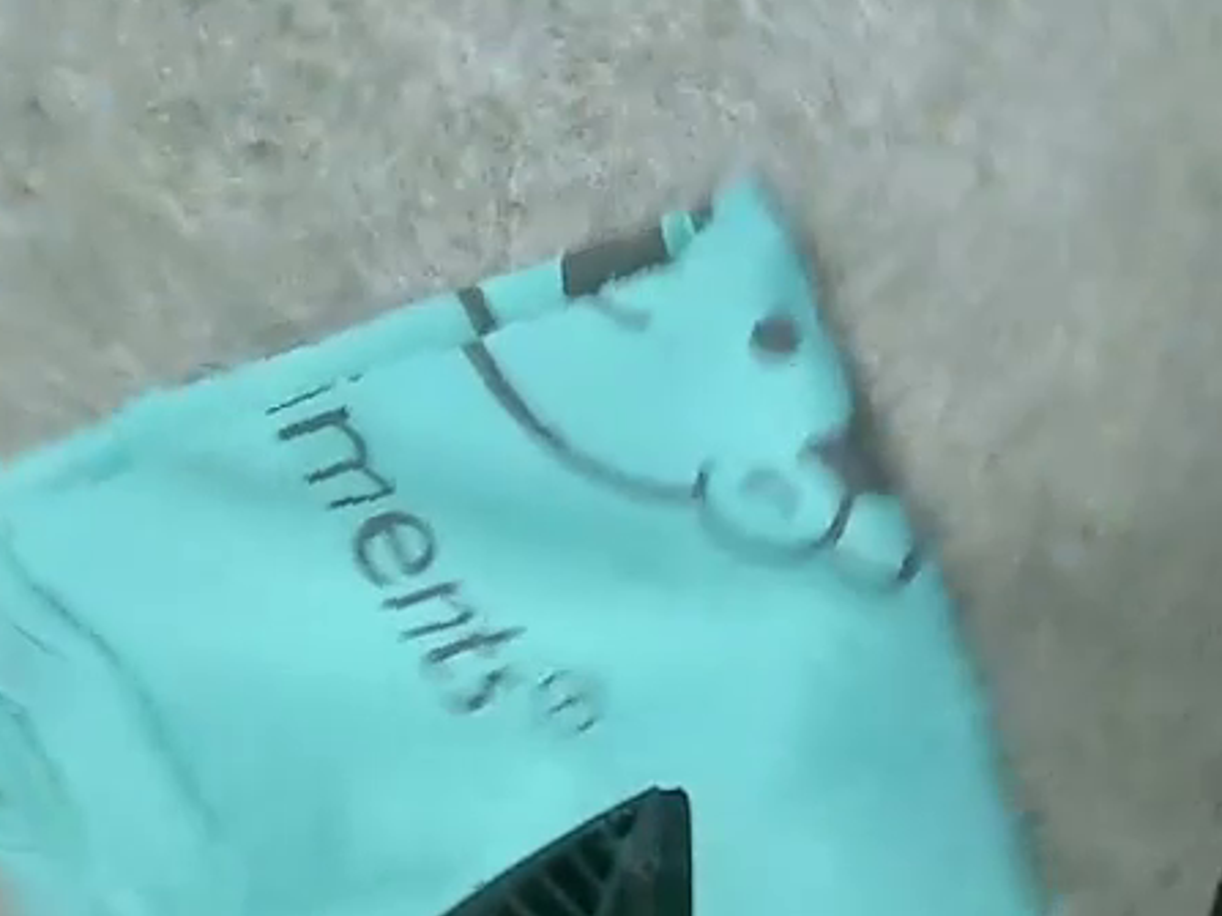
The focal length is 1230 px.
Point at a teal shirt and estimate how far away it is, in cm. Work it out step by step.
Position in the image: (504, 654)
Opposite edges: (15, 896), (933, 563)
Size in the image = √((933 - 15)² + (896 - 563)²) = 977 px
True size ≈ 18.1 cm
Distance = focal length · true size / size in the image = 1230 · 18.1 / 977 = 22.8 cm
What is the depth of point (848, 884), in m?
0.248
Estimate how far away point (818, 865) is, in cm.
24.7
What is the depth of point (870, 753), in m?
0.248
